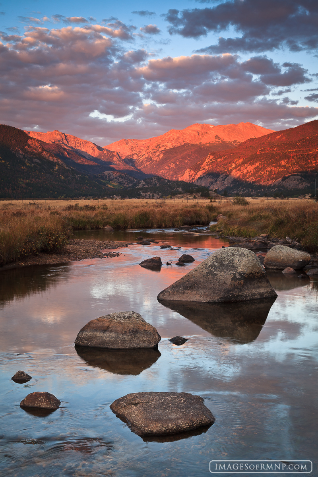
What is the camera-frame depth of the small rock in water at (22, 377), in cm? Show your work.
Opposite edges: (16, 372), (28, 381)
Actual size parallel to the image plane ~ 24.5 cm
Size in the image = sqrt((28 - 16)**2 + (381 - 372)**2) = 15 px
Focal length ~ 390 px
Distance from the camera = focal length * actual size / size in the image = 390 * 24.5 / 15 = 637.0 cm
